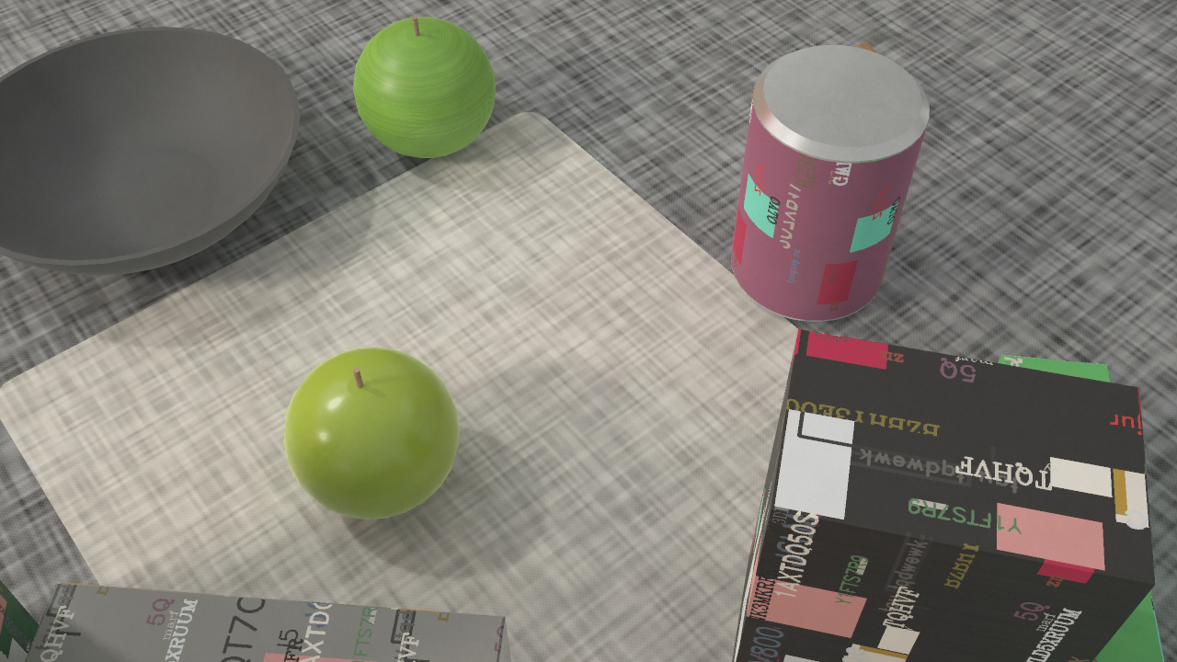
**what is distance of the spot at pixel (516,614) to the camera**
approx. 46 cm

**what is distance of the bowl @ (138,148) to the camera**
approx. 63 cm

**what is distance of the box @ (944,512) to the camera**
approx. 31 cm

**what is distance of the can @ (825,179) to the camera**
approx. 48 cm

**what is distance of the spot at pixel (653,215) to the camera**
approx. 60 cm

